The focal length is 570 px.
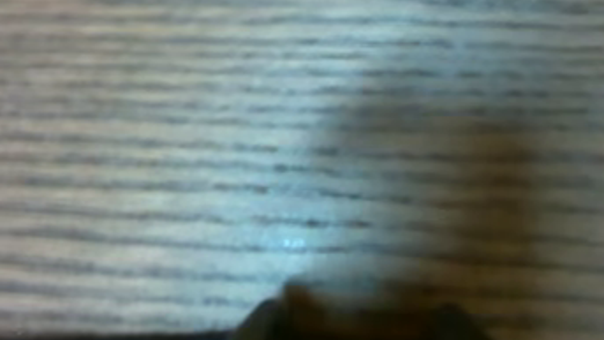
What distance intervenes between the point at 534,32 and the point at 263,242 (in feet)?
0.199

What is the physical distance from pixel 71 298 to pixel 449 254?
0.069 meters

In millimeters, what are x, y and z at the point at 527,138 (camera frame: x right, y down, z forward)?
(39, -5, 96)

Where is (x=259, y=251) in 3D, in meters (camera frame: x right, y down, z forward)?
(-0.007, 0.014, 0.105)

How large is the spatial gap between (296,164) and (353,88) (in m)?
0.017

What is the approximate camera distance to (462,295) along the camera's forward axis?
99 millimetres

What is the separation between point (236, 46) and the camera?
4.12 inches

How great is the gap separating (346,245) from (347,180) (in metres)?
0.011

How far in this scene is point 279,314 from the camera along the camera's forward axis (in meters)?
0.098

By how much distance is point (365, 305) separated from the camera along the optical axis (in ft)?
0.334

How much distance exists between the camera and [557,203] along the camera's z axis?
0.095 metres

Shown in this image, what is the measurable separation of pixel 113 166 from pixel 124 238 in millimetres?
13

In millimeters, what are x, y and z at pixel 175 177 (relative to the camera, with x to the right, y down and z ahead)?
(-23, 1, 107)

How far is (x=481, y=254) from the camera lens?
98 mm

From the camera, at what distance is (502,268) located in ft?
0.319

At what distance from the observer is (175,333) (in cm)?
10.8

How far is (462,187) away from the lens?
0.322ft

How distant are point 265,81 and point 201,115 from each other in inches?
0.52
